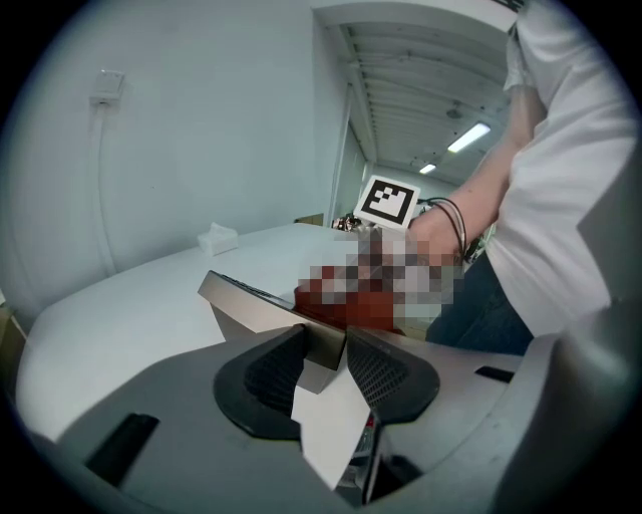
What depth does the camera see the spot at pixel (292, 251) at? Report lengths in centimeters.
About 50.2 cm

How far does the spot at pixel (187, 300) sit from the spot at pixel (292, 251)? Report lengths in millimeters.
About 333 mm

